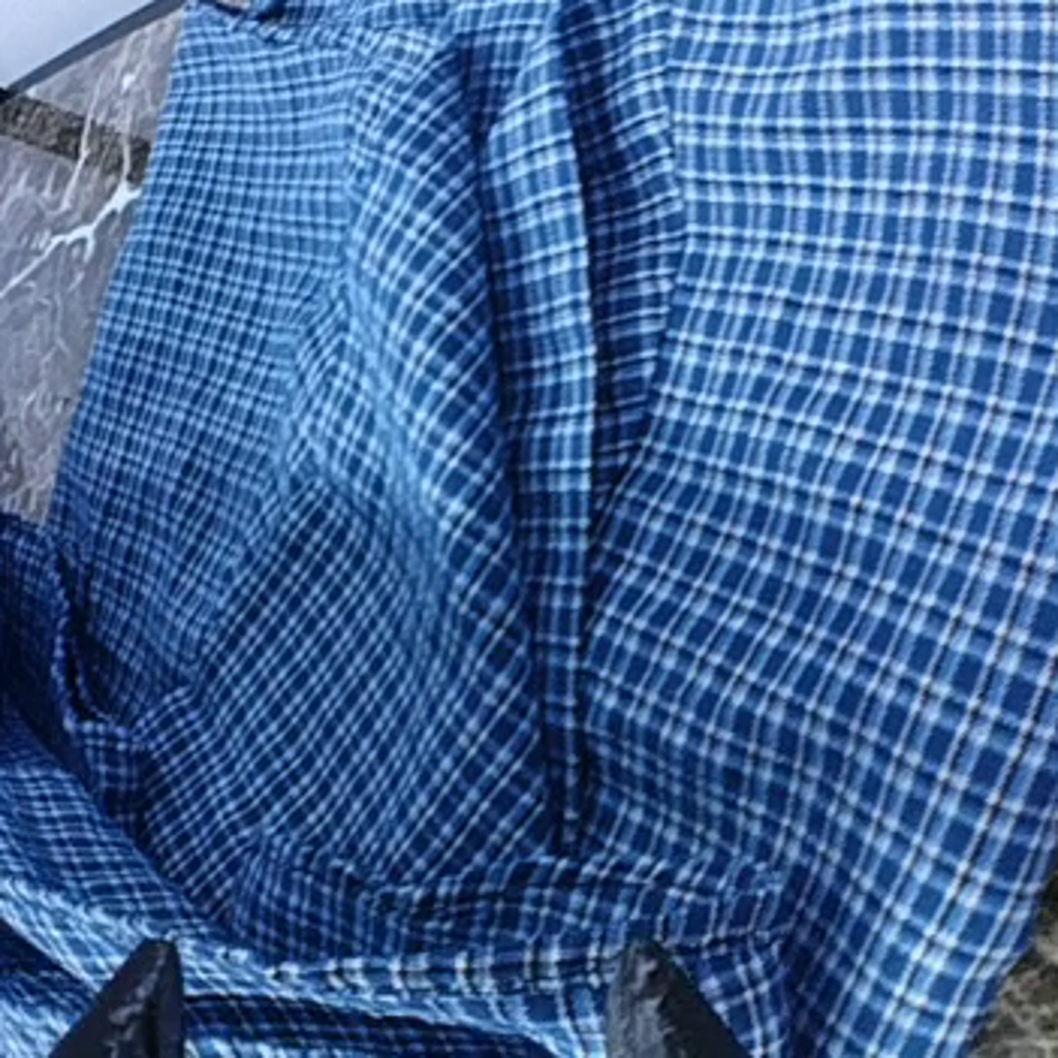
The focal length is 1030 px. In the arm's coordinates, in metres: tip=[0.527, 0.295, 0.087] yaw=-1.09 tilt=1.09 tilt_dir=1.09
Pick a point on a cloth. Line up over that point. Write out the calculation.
Cloth: at (679, 296)
Going straight down, the gripper lands at: (748, 923)
Offset right in the picture ≈ 0.003 m
Offset up in the picture ≈ 0.100 m
Picture right, in the arm's axes = (cos(yaw), sin(yaw)) = (cos(-1.09), sin(-1.09)) = (0.462, -0.887)
Picture up, in the arm's axes = (-sin(yaw), cos(yaw)) = (0.887, 0.462)
Move = offset right * picture right + offset up * picture up = 0.003 * (0.462, -0.887) + 0.100 * (0.887, 0.462) = (0.090, 0.044) m
New position = tip + move = (0.527, 0.295) + (0.090, 0.044) = (0.617, 0.339) m
Distance to move = sqrt(0.090^2 + 0.044^2) = 0.100 m
Lined up to begin with (within 0.02 m)? 0.100 >= 0.02, so no
